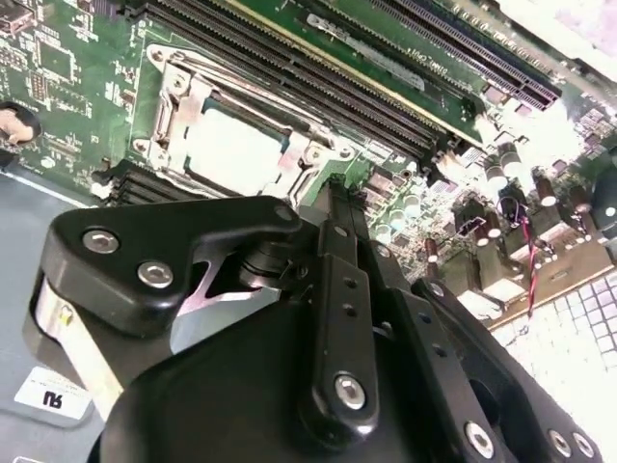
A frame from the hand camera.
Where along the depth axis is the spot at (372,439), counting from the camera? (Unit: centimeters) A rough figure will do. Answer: It's about 6 cm away.
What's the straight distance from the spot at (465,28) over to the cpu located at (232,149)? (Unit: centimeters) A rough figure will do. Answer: Somewhere around 11 cm.
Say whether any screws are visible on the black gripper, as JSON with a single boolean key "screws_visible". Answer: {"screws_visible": true}
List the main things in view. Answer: black gripper, green circuit board, slots, wires
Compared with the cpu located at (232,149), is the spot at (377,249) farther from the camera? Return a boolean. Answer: False
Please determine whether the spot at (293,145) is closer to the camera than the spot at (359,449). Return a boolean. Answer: False
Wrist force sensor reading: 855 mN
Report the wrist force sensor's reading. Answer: 855 mN
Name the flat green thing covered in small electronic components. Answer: a circuit board
